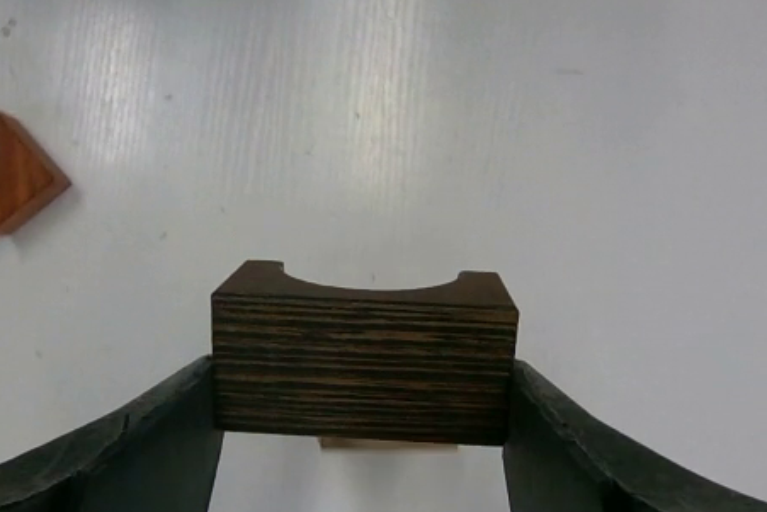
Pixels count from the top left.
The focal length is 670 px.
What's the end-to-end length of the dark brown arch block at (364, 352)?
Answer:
0.061 m.
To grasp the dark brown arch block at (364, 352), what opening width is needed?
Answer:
0.031 m.
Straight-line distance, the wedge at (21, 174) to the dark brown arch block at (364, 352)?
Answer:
0.250 m.
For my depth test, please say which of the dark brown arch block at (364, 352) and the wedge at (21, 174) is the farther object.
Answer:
The wedge.
